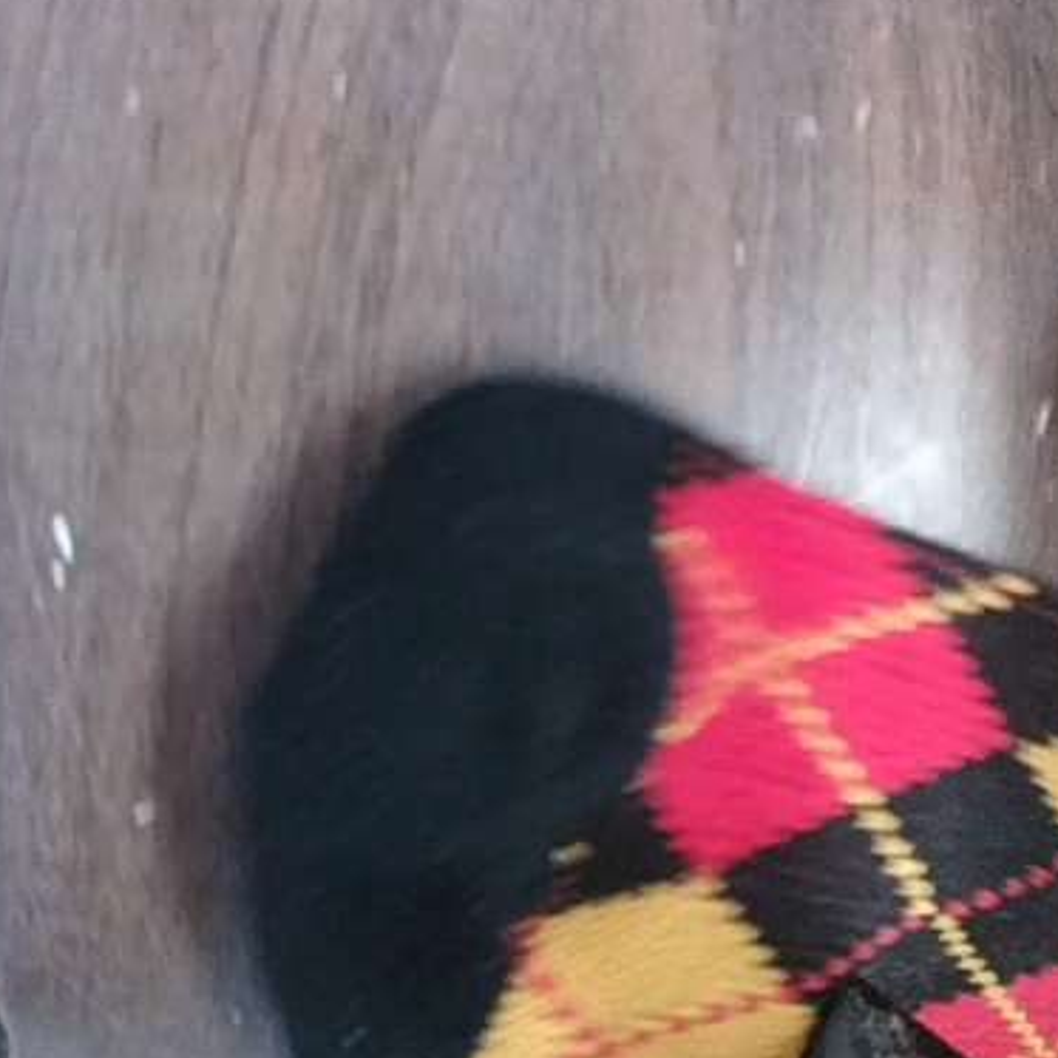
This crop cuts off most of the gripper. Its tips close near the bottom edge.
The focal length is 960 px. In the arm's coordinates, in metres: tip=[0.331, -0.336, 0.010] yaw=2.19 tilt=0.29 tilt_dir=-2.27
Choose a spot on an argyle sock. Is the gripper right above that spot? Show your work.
Argyle sock: at (645, 753)
Spot straight below the gripper: (405, 1048)
Gap right in the picture ≈ 0.022 m
Gap up in the picture ≈ 0.035 m
Picture right, in the arm's axes = (cos(yaw), sin(yaw)) = (cos(2.19), sin(2.19)) = (-0.580, 0.814)
Picture up, in the arm's axes = (-sin(yaw), cos(yaw)) = (-0.814, -0.580)
Move = gap right · picture right + gap up · picture up = 0.022 · (-0.580, 0.814) + 0.035 · (-0.814, -0.580) = (-0.041, -0.002) m
New position = tip + move = (0.331, -0.336) + (-0.041, -0.002) = (0.290, -0.338) m
Distance to move = √((-0.041)² + (-0.002)²) = 0.041 m
Lined up (within 0.02 m)? 0.041 ≥ 0.02, so no
